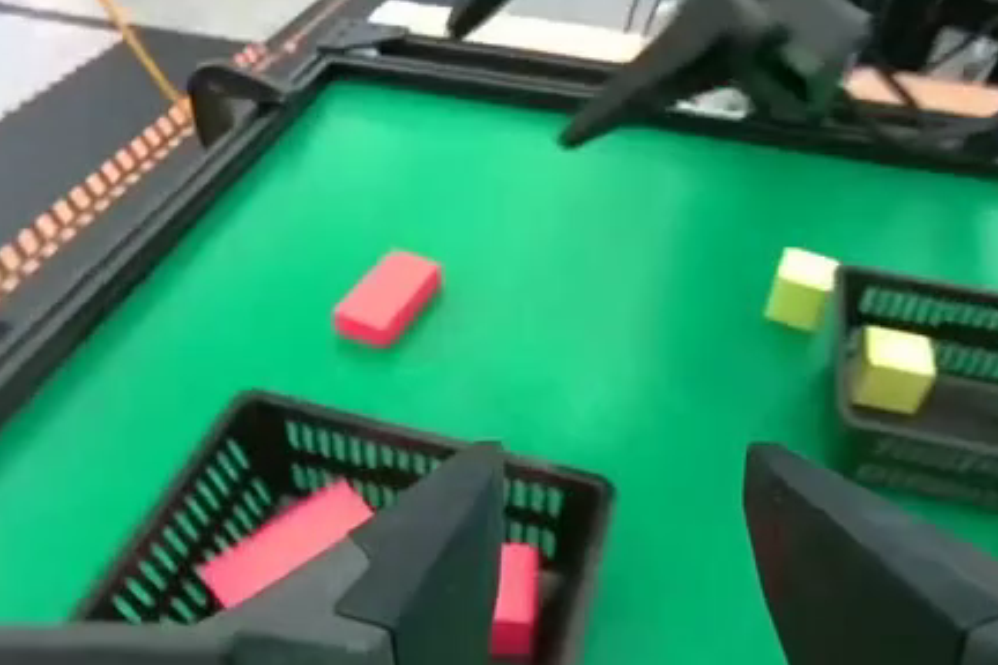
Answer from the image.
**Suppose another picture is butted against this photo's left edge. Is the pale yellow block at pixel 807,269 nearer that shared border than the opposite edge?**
No.

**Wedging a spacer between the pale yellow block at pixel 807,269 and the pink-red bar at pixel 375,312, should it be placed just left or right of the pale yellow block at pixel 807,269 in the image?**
Left.

